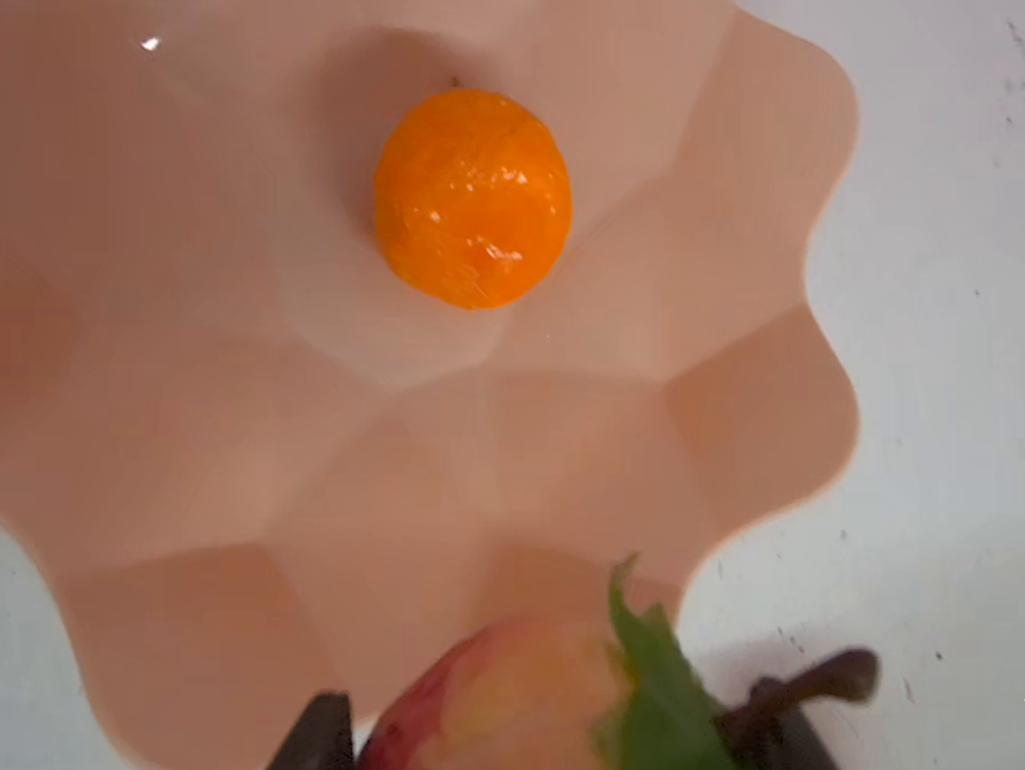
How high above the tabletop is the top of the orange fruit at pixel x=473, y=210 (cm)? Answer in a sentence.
Its top is 5.4 centimeters up.
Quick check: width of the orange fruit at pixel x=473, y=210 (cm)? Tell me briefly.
Maybe 5.4 centimeters.
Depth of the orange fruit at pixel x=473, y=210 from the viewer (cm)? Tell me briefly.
Somewhere near 20.6 centimeters.
